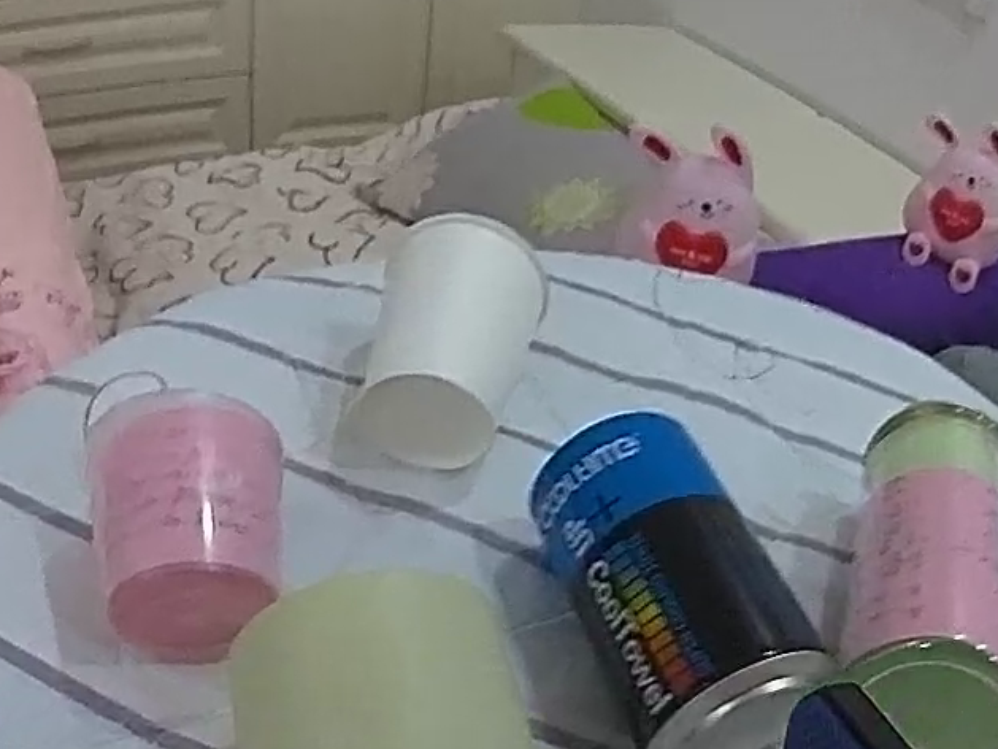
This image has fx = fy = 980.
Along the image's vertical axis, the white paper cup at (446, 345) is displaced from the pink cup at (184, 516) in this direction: up.
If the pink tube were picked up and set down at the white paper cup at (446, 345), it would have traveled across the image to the left.
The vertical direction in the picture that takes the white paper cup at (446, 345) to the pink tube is down.
